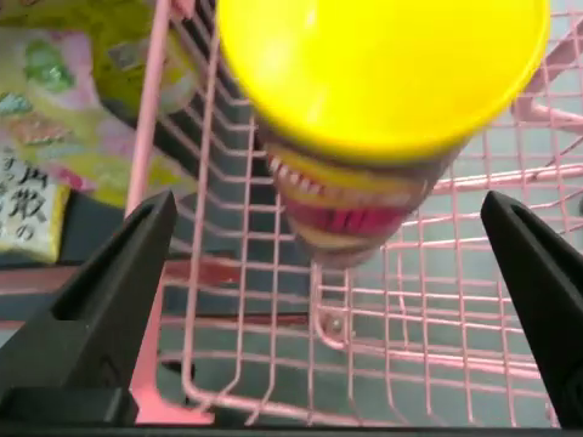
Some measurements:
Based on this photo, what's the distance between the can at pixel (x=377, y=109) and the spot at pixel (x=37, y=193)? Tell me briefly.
About 46.8cm, straight-line.

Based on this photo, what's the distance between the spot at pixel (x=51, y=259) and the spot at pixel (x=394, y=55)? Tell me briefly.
About 46.3cm, straight-line.

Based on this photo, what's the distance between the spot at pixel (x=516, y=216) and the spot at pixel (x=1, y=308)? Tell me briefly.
About 111.8cm, straight-line.

